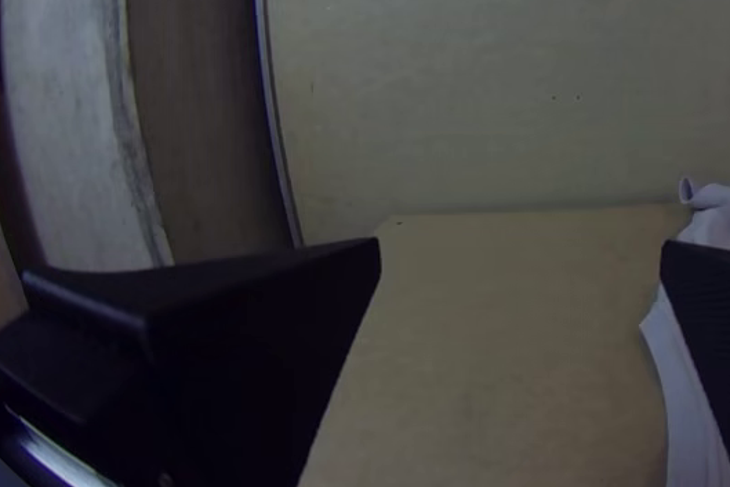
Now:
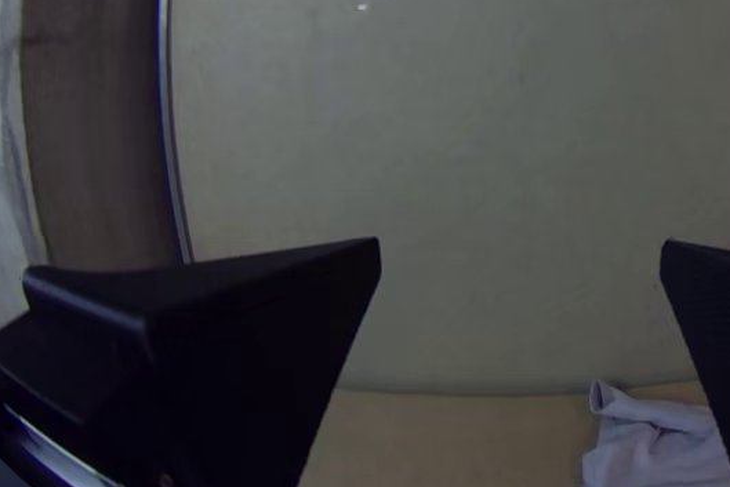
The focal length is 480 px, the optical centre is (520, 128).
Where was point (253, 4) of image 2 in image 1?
out of view
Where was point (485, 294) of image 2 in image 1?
[567, 94]
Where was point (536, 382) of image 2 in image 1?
[623, 199]
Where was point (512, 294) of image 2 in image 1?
[594, 92]
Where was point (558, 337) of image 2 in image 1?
[642, 141]
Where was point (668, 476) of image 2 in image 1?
out of view
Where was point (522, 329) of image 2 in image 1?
[606, 132]
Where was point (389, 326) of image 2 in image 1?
[473, 140]
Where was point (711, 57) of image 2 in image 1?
out of view
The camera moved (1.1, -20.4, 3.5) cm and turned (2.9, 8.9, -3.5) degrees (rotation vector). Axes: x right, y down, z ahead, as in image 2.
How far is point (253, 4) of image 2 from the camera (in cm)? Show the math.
In image 1: out of view, so can't triangulate
Depth by eye ≈ 47.2 cm
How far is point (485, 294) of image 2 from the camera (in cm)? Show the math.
In image 1: (567, 94)
Lens distortion: too large to triangulate
Depth by eye ≈ 53.3 cm
